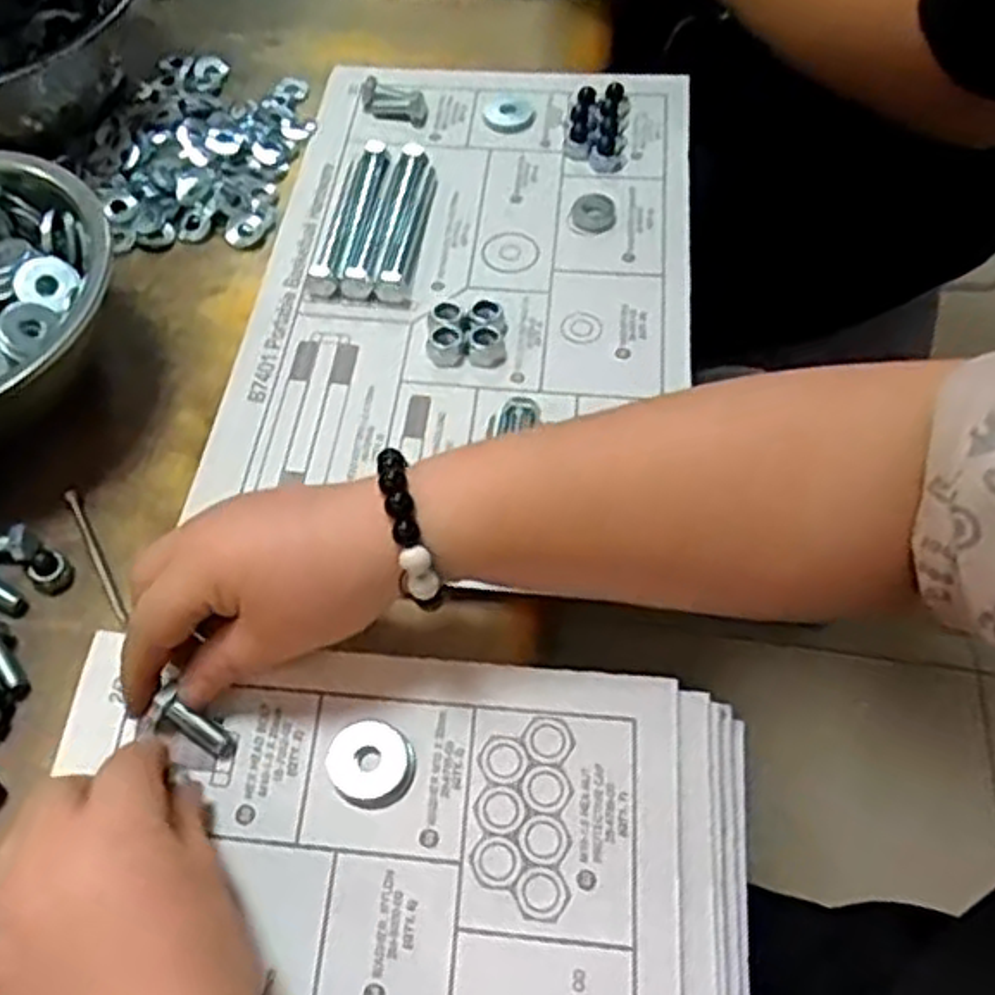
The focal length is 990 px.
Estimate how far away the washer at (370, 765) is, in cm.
35.4
